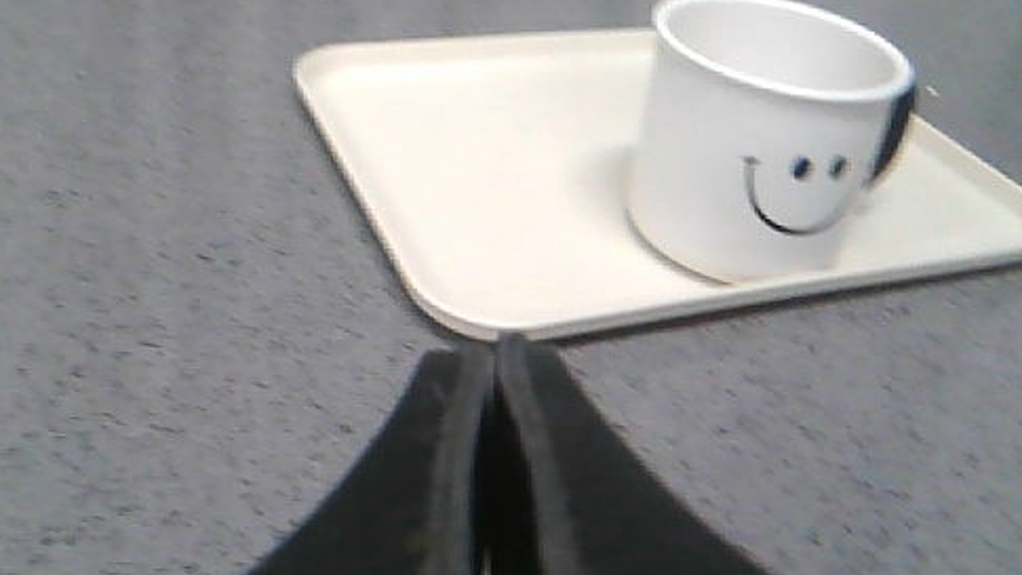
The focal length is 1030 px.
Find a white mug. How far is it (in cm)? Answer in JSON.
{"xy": [778, 102], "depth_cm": 35.0}
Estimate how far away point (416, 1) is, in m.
0.62
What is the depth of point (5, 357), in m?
0.32
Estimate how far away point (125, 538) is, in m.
0.27
